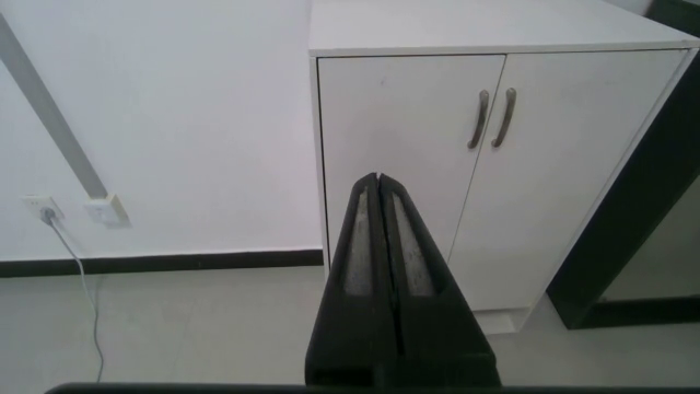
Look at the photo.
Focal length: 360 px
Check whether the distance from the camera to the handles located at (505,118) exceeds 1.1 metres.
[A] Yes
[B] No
[B] No
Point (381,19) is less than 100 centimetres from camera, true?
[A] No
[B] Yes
[B] Yes
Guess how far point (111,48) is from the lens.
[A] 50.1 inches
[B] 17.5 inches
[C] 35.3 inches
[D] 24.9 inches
[D] 24.9 inches
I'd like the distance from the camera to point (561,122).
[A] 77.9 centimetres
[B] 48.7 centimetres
[B] 48.7 centimetres
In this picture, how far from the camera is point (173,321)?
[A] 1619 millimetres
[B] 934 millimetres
[B] 934 millimetres
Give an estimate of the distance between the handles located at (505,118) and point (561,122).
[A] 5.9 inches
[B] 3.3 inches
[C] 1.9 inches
[B] 3.3 inches
